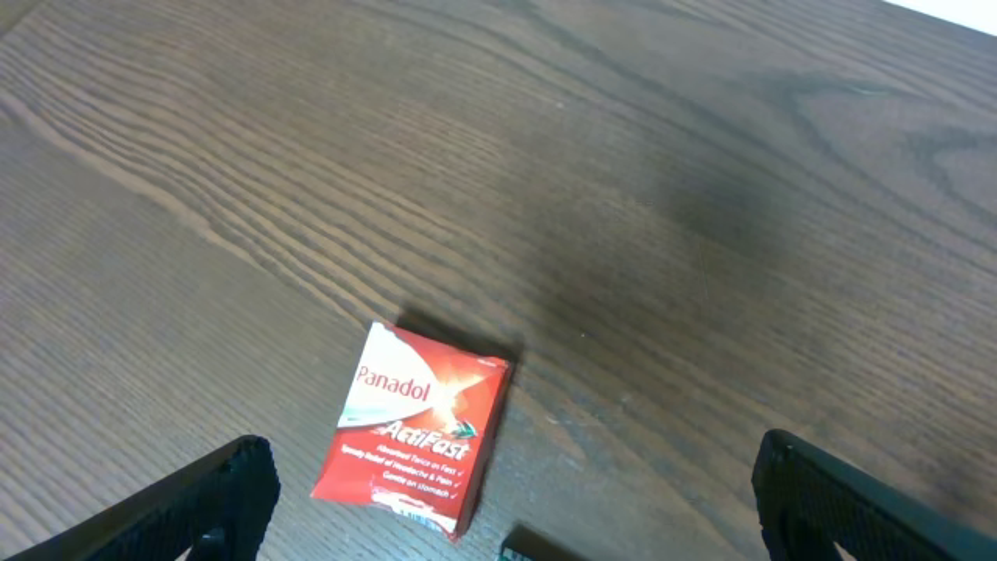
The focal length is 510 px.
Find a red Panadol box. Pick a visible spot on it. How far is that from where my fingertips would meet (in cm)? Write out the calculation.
Where the fingertips would meet: pixel (497, 460), depth ≈ 9.5 cm
Red Panadol box: pixel (410, 449), depth ≈ 22.7 cm
Ahead = object depth - fingertip depth = 22.7 - 9.5 = 13.2 cm
Right of the fingertips ≈ -4.1 cm
Down from the fingertips ≈ 4.2 cm
Total distance = √(ahead² + right² + down²) = √(13.2² + (-4.1)² + 4.2²) = 14.4 cm
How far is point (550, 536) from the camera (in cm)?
24.5
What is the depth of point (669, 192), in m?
0.298
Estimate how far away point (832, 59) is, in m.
0.319
